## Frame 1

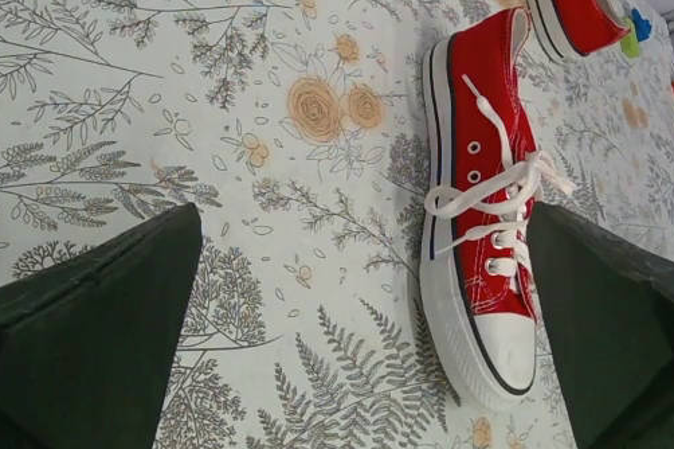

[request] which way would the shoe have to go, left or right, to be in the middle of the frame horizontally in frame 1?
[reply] left
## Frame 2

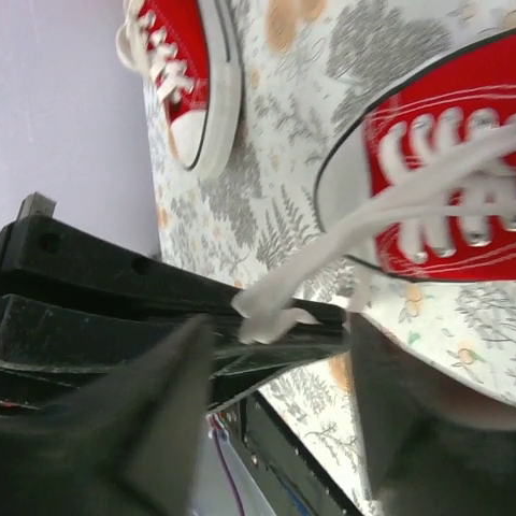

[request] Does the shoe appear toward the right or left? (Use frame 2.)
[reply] right
